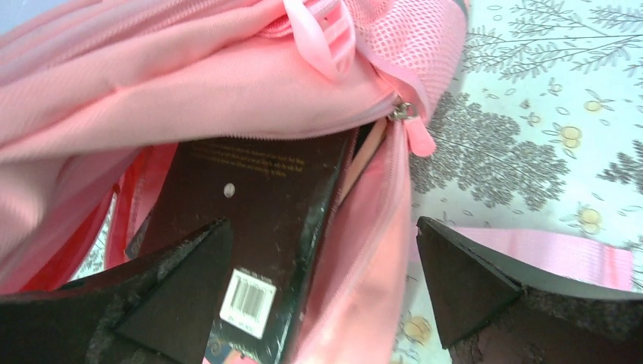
From the camera, how far is the dark book at (258, 190)?
A) 22 cm
B) 45 cm
C) 32 cm
D) 64 cm
=> A)
how far away is the spot at pixel (87, 313) from the camera in this shot
A) 2 cm
B) 6 cm
C) 3 cm
=> B)
closer one? the spot at pixel (221, 175) / the spot at pixel (418, 149)
A) the spot at pixel (418, 149)
B) the spot at pixel (221, 175)
=> A)
what is distance between the dark book at (258, 190) and the spot at pixel (483, 240)
A) 16 cm
B) 23 cm
=> A)
I want to know how far the barcode label at (249, 301) is from the spot at pixel (396, 17).
A) 19 cm
B) 42 cm
C) 28 cm
=> A)
Can you tell how far the barcode label at (249, 301) is from the camera?
A) 10 cm
B) 20 cm
C) 41 cm
=> B)
What is the true 3D distance from the spot at pixel (604, 45) to the spot at pixel (87, 313)?
A) 21 cm
B) 33 cm
=> B)
